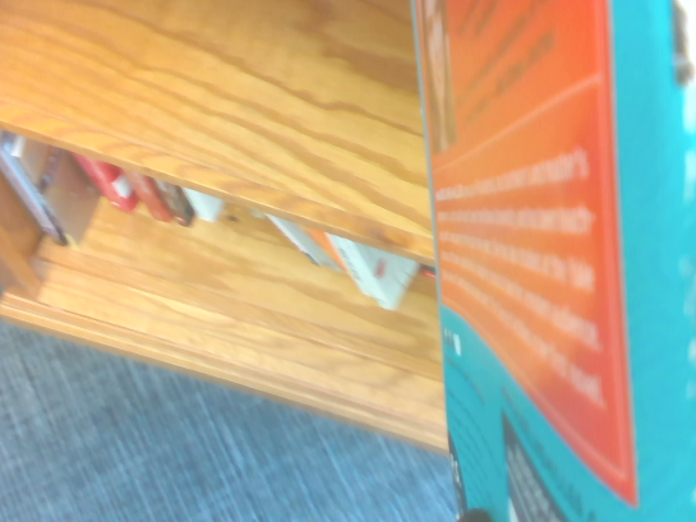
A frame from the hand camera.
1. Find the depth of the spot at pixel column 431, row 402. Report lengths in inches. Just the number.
40.2
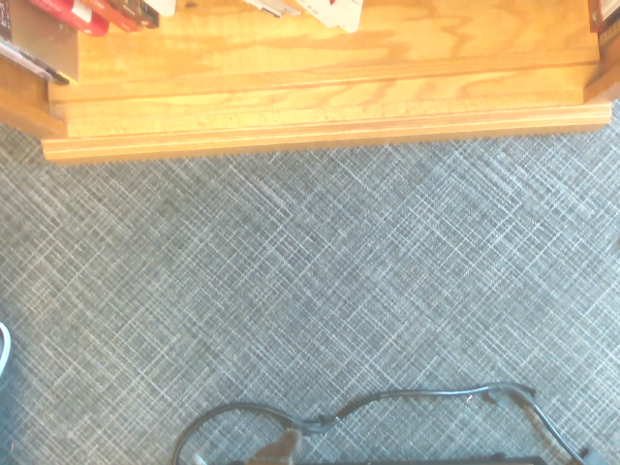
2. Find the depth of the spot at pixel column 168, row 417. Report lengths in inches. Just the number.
36.9
